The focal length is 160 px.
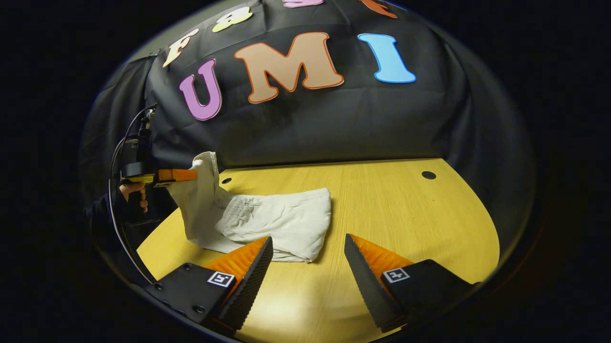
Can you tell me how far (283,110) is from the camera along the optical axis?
1.695 ft

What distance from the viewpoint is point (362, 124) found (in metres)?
0.50

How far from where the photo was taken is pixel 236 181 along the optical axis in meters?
0.66

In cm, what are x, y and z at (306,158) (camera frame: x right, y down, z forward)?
(0.2, -8.0, 62.9)

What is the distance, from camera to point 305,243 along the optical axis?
0.26 meters

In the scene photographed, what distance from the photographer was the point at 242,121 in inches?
22.14

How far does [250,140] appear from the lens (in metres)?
0.62

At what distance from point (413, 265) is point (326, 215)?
0.888 ft

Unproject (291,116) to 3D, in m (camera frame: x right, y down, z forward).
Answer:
(-0.053, -0.249, 0.529)

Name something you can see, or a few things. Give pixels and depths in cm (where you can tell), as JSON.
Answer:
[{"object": "looping cable", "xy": [110, 184]}, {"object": "trousers", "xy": [281, 226], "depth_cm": 32.9}]

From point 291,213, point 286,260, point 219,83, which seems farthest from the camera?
point 219,83

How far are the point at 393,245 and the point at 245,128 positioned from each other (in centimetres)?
67.5

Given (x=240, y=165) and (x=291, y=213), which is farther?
(x=240, y=165)

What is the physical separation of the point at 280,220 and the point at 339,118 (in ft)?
1.40

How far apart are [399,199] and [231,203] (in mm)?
465

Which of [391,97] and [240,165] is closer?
[391,97]

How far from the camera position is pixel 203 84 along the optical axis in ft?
1.45

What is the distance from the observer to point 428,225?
0.825 feet
